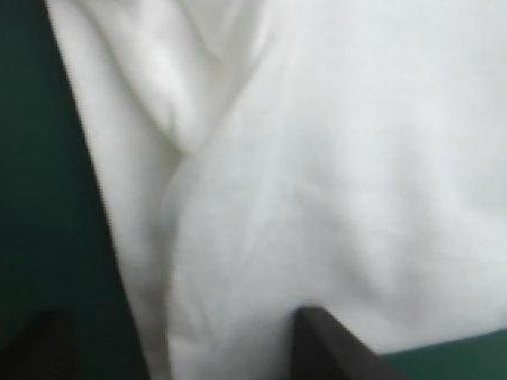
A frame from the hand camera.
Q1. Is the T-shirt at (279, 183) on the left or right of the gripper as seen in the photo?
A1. right

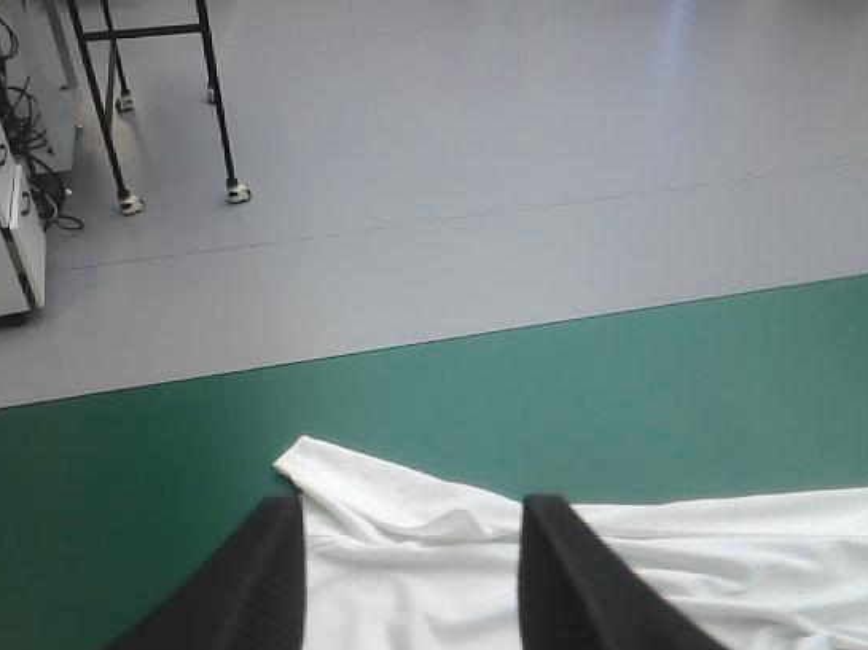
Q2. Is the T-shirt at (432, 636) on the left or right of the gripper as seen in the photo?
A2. right

